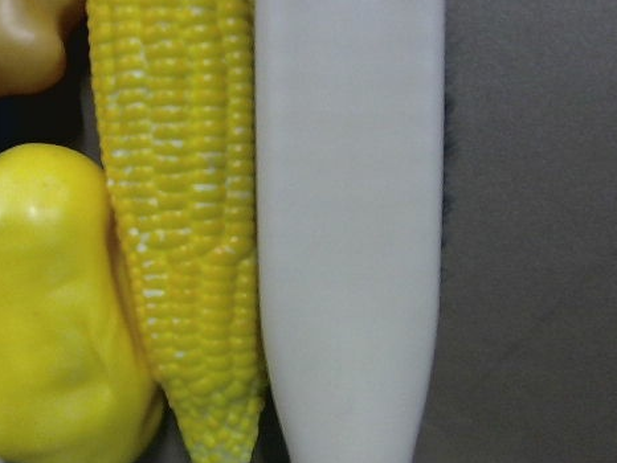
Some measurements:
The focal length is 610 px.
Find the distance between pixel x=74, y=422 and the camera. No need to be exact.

15 cm

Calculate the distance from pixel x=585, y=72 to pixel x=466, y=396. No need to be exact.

10 cm

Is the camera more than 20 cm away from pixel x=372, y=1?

No

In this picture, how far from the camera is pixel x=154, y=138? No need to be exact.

14 cm

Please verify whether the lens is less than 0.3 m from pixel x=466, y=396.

Yes

